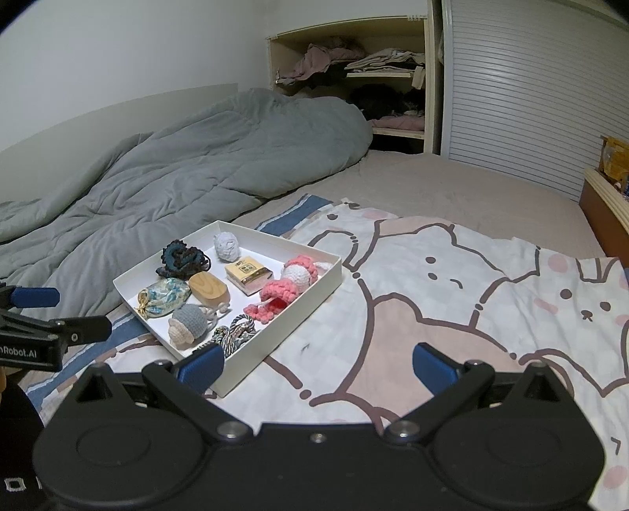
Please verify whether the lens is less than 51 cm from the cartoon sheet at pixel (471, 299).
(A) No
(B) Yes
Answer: (B)
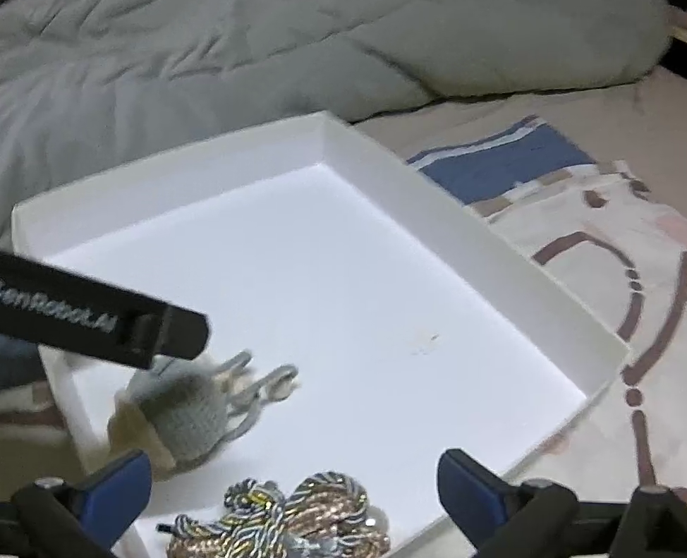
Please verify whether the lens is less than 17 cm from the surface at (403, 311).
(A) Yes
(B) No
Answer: (B)
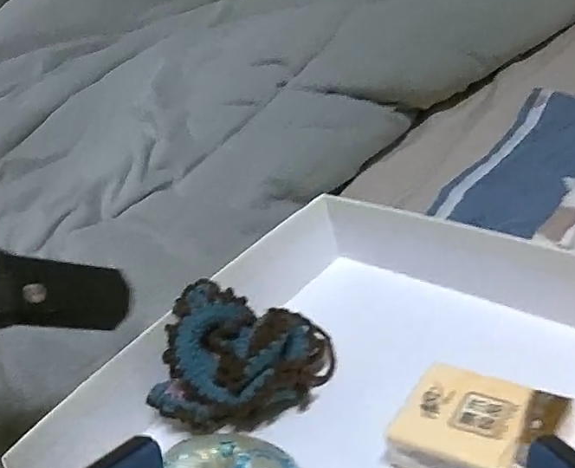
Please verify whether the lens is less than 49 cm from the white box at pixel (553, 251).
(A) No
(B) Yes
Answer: (B)
